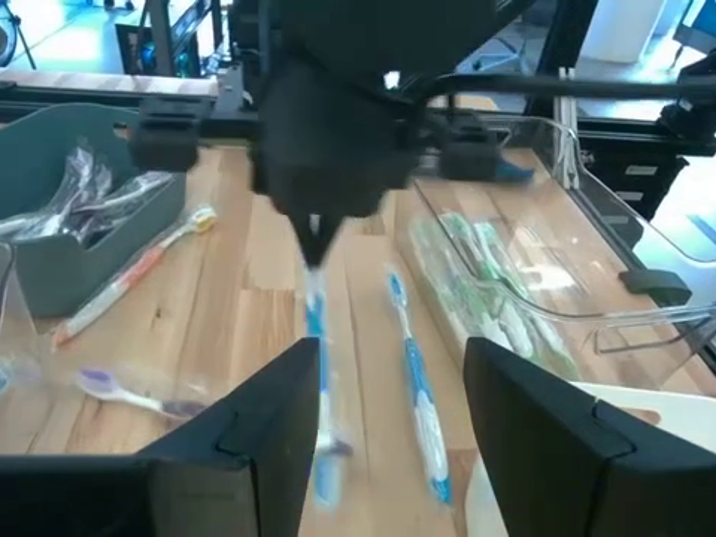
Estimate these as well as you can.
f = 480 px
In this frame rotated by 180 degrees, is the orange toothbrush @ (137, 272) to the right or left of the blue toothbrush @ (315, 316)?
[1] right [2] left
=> [1]
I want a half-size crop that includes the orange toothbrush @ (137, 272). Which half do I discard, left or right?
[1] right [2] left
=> [1]
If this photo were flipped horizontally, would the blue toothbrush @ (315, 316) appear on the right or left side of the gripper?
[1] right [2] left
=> [1]
